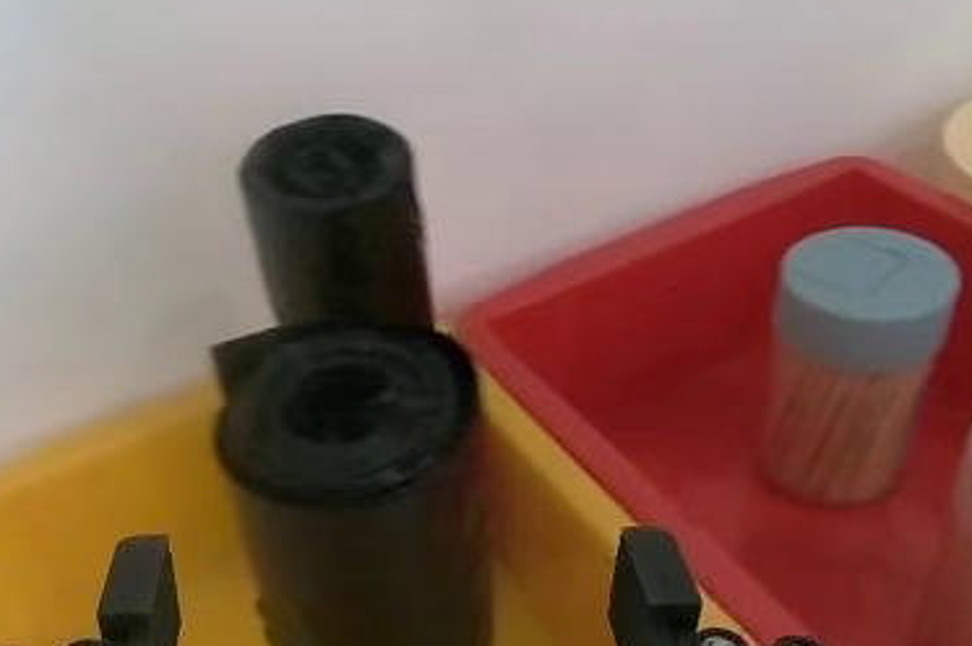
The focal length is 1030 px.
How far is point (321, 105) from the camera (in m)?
0.301
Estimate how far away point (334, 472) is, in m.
0.166
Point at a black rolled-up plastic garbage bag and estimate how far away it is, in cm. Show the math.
Pixel: (350, 423)
Edges: (250, 560), (486, 546)
Apparent span = sqrt((486 - 250)^2 + (560 - 546)^2) = 236 px
True span ≈ 4.3 cm
Depth = focal length * true span / apparent span = 1030 * 4.3 / 236 = 18.8 cm
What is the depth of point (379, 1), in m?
0.290
